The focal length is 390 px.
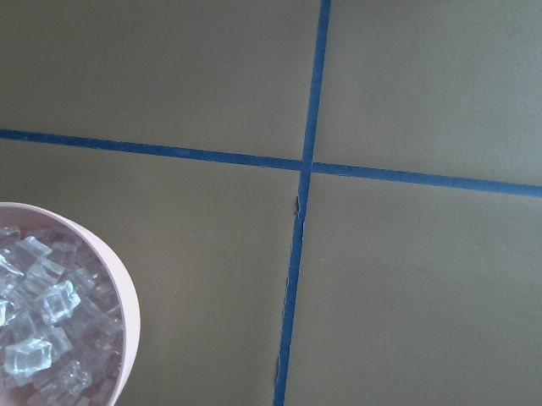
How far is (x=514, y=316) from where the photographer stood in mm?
358

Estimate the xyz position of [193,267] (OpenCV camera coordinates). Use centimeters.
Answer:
(-7.7, 6.5, 38.3)

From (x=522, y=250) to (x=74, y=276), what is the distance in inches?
15.65

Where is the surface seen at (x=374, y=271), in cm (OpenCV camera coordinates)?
(9.7, 6.6, 37.0)

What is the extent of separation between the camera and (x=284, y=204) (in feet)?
1.253

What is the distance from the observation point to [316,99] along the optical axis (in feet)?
1.275

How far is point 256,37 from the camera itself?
399 mm

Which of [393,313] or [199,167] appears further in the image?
[199,167]

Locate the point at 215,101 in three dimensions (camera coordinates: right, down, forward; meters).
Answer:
(-0.057, -0.101, 0.396)

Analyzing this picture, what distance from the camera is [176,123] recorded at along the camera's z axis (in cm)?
39.7

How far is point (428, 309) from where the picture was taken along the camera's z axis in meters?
0.363

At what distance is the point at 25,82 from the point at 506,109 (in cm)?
48.9

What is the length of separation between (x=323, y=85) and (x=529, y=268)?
259 millimetres

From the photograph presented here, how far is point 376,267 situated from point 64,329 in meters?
0.277

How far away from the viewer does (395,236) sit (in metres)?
0.371

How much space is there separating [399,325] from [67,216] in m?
0.343

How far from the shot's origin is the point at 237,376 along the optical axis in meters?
0.371

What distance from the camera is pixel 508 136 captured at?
1.220 ft

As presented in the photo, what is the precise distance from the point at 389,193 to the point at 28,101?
384mm

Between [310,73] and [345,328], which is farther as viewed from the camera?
[310,73]
